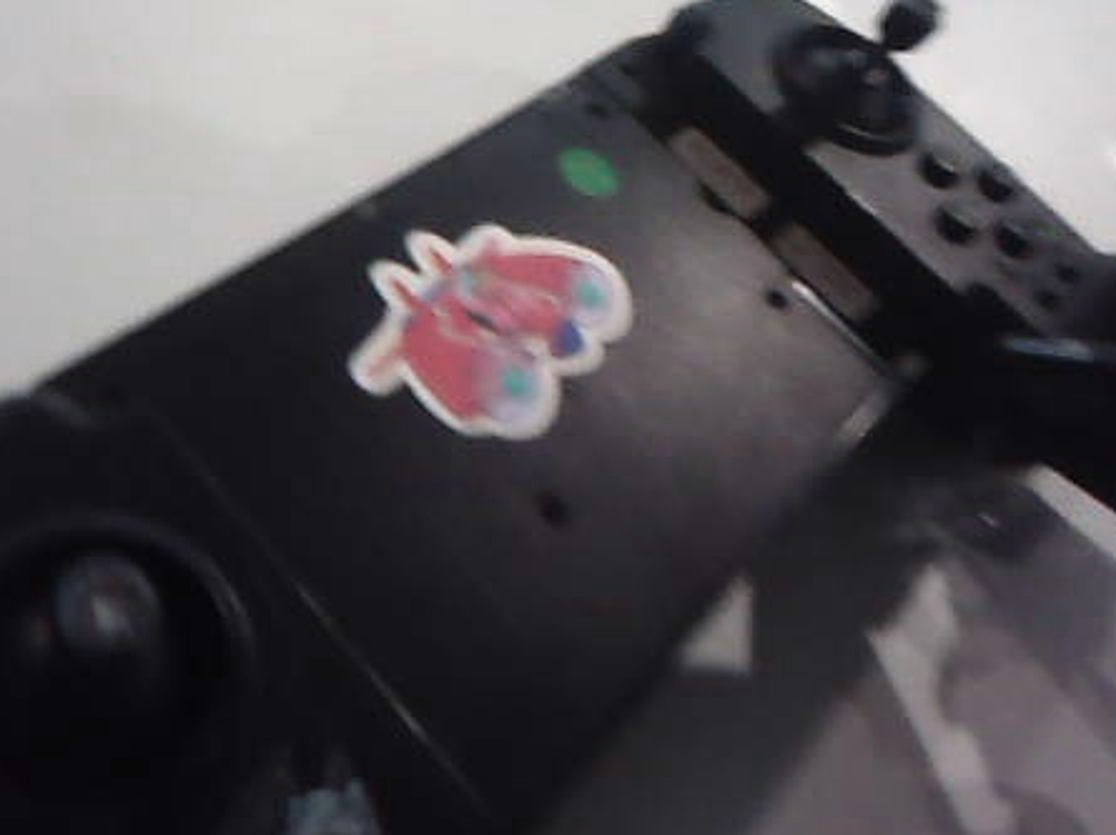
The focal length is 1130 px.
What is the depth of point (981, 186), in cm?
21.2
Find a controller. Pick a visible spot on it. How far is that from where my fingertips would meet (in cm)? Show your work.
Where the fingertips would meet: at (301, 795), depth ≈ 9.5 cm
Controller: at (387, 512), depth ≈ 14.8 cm
Forward = object depth - fingertip depth = 14.8 - 9.5 = 5.3 cm
Right of the fingertips ≈ 0.6 cm
Down from the fingertips ≈ -1.5 cm
Total distance = √(forward² + right² + down²) = √(5.3² + 0.6² + (-1.5)²) = 5.5 cm
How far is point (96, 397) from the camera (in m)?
0.141
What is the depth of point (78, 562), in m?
0.122
